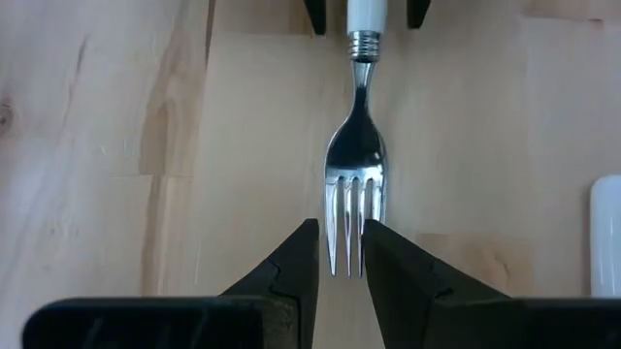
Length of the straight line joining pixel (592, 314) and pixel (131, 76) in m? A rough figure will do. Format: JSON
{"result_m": 0.16}

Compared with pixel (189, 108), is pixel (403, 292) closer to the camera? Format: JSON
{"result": true}

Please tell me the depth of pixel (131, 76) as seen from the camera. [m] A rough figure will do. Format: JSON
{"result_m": 0.13}

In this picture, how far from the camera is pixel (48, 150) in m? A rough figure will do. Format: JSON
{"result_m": 0.13}

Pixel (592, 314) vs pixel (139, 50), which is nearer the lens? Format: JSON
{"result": "pixel (592, 314)"}

